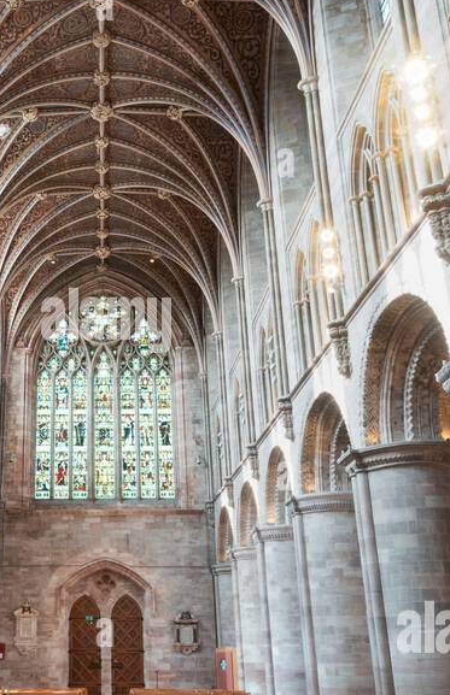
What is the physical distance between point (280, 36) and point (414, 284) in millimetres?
11804

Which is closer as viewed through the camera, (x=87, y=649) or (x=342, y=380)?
(x=342, y=380)

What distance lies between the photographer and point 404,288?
13.1 metres

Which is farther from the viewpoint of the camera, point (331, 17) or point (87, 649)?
point (87, 649)

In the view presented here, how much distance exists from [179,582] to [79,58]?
66.0ft

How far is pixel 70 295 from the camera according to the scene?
37599 mm

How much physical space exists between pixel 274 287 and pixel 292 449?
407 centimetres

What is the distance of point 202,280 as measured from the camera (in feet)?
106

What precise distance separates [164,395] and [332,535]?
63.6 ft

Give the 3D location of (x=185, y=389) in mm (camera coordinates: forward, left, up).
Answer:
(36477, 1767, -1835)

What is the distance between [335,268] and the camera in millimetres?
16557

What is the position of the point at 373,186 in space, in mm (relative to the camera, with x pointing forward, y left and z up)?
(15066, -2448, 2717)

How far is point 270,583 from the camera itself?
73.5 ft

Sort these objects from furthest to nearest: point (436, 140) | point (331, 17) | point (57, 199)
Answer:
point (57, 199) > point (331, 17) > point (436, 140)

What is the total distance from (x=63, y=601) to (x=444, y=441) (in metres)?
22.8

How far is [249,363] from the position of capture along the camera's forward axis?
25.9 metres

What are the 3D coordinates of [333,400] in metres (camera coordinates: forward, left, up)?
(17.12, -2.06, -1.06)

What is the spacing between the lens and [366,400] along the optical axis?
14.9 m

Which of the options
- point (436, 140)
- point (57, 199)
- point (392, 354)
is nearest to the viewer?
point (436, 140)

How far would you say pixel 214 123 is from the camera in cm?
2641

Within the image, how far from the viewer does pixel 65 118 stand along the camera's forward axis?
2659cm

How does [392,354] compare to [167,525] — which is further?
[167,525]

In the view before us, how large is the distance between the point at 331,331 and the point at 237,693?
35.2 feet
